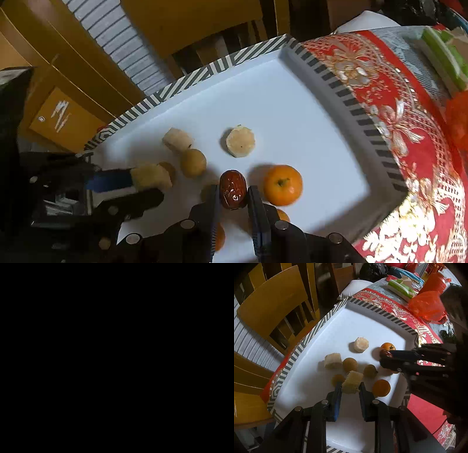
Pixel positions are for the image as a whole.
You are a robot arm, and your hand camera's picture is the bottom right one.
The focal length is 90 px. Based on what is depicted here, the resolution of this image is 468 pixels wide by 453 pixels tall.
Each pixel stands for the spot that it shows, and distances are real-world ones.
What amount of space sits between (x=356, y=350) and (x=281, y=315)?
1.527 feet

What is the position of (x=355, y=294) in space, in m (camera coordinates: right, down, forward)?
(0.019, -0.249, 0.268)

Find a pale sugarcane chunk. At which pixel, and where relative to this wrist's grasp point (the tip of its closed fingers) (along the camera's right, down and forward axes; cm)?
[352,382], offset (0.2, -1.0, -2.7)

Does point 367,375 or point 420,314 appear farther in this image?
point 420,314

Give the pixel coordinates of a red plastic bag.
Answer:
[427, 305]

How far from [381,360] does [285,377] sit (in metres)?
0.169

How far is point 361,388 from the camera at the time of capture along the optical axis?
10.0cm

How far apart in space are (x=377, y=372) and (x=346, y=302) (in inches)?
7.99

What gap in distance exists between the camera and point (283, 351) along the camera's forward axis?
0.454m

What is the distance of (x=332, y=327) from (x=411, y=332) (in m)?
0.210

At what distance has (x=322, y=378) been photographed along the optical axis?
158 mm

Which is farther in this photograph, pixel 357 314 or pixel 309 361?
pixel 357 314

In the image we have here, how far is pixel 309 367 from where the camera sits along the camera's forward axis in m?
0.162

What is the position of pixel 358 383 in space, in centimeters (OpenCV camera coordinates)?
(1.0, 2.7, 10.4)

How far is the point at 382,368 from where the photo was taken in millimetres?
179

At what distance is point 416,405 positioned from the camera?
6.33 inches

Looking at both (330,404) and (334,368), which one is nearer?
(330,404)

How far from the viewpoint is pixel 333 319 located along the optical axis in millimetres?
205

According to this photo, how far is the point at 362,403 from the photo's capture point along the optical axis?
0.082 metres

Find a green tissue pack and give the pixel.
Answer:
(402, 288)
